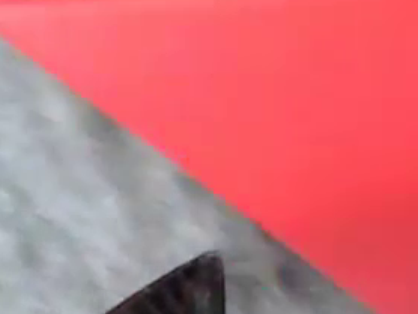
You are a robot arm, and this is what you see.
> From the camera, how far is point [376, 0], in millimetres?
approx. 88 mm
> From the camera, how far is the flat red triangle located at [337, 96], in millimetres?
approx. 95 mm
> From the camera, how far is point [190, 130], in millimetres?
approx. 102 mm
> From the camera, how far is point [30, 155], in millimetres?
approx. 120 mm
